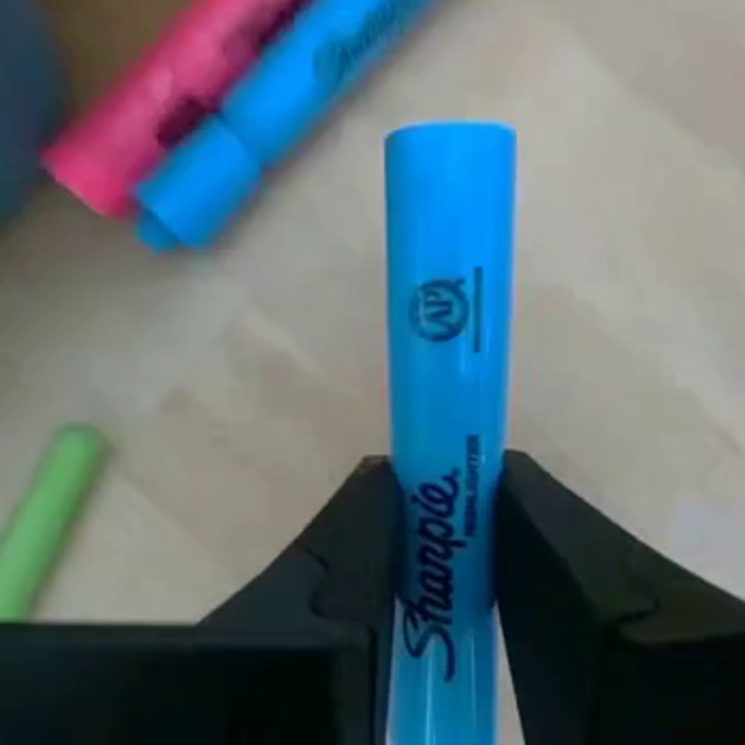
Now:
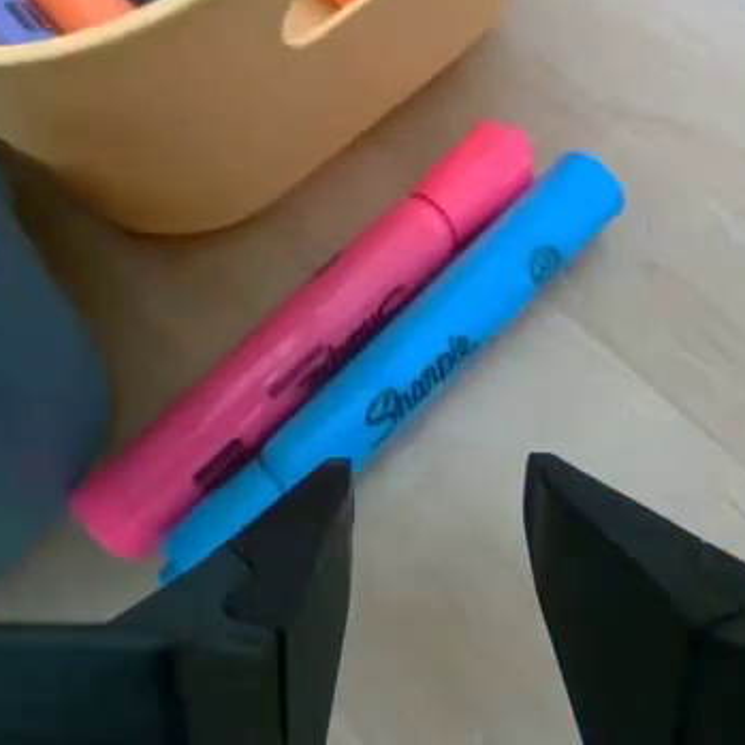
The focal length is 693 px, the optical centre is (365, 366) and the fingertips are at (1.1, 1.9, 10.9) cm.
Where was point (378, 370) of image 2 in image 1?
[322, 21]
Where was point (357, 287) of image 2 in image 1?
out of view
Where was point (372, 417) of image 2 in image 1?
[319, 68]
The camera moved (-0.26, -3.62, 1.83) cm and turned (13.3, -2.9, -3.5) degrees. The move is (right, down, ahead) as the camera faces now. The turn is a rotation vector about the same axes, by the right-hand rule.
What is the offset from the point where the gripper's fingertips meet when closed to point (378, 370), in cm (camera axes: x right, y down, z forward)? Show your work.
Same point in image 1: (322, 21)
Lens distortion: small
Corrected for the turn = (322, 21) rotated by (-13.3, 2.9, 3.5) degrees = (374, 203)
Shift in y = 203 - 370 = -167 px
Pixels from centre = 203 - 366 = -163 px
Depth = (focal length · move down - pixels from centre · move ahead) / shift = (693 · (-3.62) - (-163) · 1.83) / (-167) = (-2508.66 - (-298.29)) / (-167) = -2210.37 / (-167) = 13.2 cm
Right of the camera = (x - centre x) · depth / focal length = (378 - 365) · 13.2 / 693 = 0.2 cm
Down from the camera = (y - centre y) · depth / focal length = (370 - 366) · 13.2 / 693 = 0.1 cm
From the fingertips = (right, down, depth) - fingertips = (0.2, 0.1, 13.2) - (1.1, 1.9, 10.9) = (-0.9, -1.8, 2.3) cm
Would closing now pinch that exact spot? no
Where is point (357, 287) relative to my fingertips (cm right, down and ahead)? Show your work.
Same point in image 1: out of view, so can't triangulate
Depth ≈ 14.8 cm
Right of the camera = (x - centre x) · depth / focal length = (357 - 365) · 14.8 / 693 = -0.2 cm
Down from the camera = (y - centre y) · depth / focal length = (287 - 366) · 14.8 / 693 = -1.7 cm
From the fingertips = (right, down, depth) - fingertips = (-0.2, -1.7, 14.8) - (1.1, 1.9, 10.9) = (-1.3, -3.6, 3.9) cm
Would closing now pinch that exact spot? no
